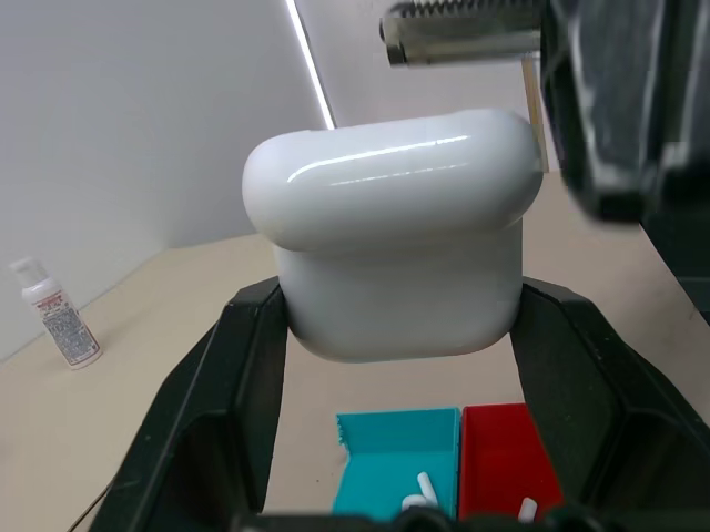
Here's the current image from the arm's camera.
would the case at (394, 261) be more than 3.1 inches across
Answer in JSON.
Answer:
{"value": false}
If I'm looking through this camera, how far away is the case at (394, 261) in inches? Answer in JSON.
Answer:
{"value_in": 3.1}
